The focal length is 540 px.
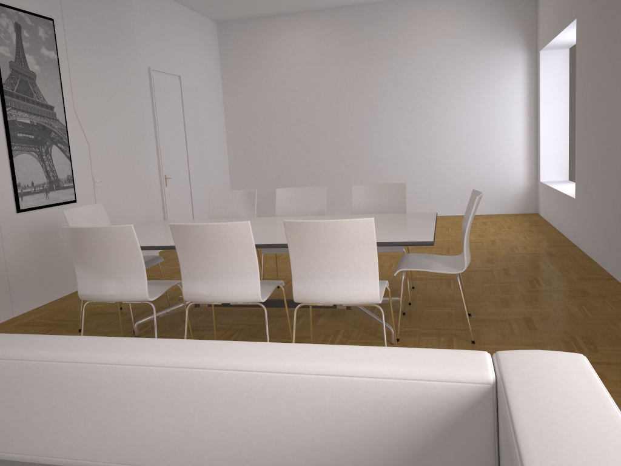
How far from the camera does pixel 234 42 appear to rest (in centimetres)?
931

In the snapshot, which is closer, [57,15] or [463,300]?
[463,300]

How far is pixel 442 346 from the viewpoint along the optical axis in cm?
337

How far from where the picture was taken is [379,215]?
4.20 meters

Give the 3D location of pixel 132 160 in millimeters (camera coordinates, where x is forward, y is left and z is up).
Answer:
(6429, 2128, 732)

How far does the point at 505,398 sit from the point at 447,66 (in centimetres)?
828

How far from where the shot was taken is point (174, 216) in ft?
25.1

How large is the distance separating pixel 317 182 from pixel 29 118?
522 centimetres

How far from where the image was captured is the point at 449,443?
1.03 m

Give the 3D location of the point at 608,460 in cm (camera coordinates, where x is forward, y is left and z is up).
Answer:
(74, -41, -33)

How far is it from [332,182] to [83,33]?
4.75m

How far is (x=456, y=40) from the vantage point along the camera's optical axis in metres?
8.44

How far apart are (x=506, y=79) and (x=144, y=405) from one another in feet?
27.4

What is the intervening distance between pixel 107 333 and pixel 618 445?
3.86 metres

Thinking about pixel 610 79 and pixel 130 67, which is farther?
pixel 130 67

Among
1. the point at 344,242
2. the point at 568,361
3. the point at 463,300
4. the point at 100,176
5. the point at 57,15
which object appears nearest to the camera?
the point at 568,361

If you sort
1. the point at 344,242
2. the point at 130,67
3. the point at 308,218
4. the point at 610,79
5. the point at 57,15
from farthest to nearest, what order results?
the point at 130,67, the point at 57,15, the point at 610,79, the point at 308,218, the point at 344,242

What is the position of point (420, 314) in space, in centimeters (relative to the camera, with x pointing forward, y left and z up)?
(401, -82, -69)

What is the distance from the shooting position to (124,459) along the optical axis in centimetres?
120

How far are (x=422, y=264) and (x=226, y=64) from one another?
6946 mm

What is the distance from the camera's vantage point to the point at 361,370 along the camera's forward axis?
1090 mm

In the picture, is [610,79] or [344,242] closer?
[344,242]

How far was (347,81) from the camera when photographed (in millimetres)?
8937
